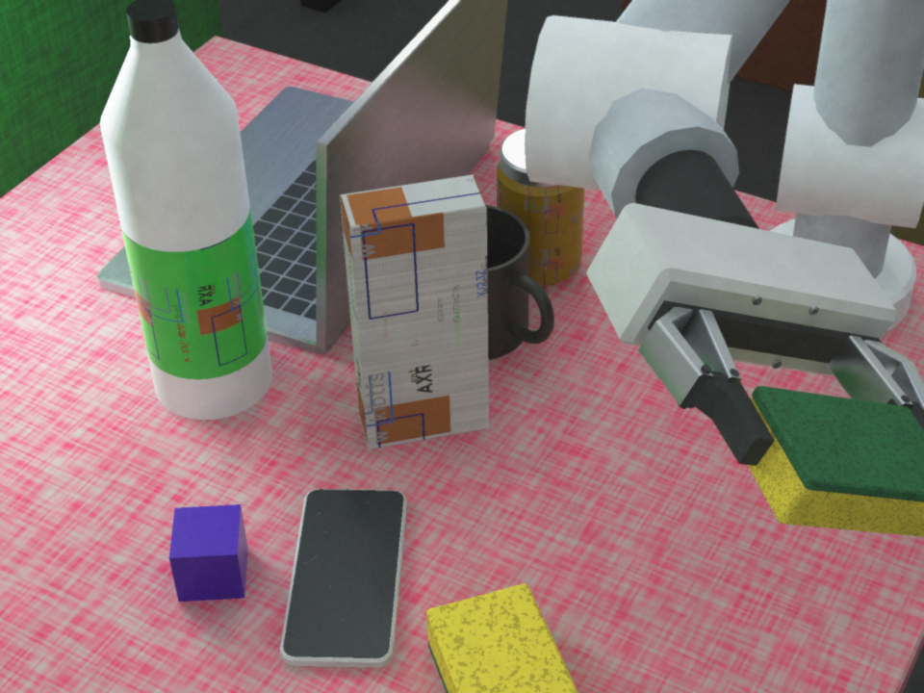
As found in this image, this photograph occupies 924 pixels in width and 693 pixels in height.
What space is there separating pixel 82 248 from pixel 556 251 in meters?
0.396

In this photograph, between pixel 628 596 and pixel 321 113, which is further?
pixel 321 113

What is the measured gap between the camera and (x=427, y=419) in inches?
43.34

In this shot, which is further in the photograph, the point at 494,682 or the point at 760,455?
the point at 494,682

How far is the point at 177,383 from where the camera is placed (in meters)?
1.115

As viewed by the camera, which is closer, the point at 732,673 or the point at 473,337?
the point at 732,673

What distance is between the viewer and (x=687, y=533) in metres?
1.043

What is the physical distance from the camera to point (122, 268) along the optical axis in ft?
4.102

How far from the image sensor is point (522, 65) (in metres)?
3.288

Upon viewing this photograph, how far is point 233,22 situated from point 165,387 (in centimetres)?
245.5

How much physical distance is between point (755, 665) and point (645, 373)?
271mm

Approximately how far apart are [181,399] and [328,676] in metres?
0.262

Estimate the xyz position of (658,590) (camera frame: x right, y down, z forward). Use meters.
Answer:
(0.127, 0.158, 1.007)

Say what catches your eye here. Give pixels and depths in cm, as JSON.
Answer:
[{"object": "bottle", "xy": [186, 222], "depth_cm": 101.7}, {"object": "sponge", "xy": [841, 462], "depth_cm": 65.0}]

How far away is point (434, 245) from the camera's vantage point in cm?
100.1

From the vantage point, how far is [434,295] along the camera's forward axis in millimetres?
1028

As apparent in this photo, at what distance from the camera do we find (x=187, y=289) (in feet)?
3.454

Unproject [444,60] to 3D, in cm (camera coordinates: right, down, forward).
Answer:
(-1.4, -22.0, 119.8)
